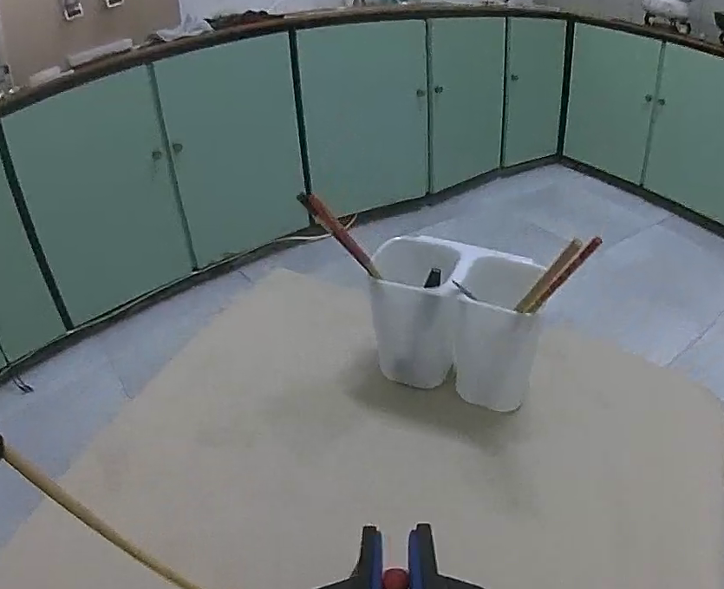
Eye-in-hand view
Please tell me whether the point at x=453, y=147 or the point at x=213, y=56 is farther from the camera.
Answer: The point at x=453, y=147.
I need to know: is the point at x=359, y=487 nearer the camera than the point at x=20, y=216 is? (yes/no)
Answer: Yes.
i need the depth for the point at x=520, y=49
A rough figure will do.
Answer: Roughly 2.0 meters.
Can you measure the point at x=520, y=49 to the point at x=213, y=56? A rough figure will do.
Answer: Roughly 1.3 meters.
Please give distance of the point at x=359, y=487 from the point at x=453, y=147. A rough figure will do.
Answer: Roughly 1.8 meters.
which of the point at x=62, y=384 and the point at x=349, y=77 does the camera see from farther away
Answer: The point at x=349, y=77.
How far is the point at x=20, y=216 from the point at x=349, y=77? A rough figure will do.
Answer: Roughly 1.1 meters.
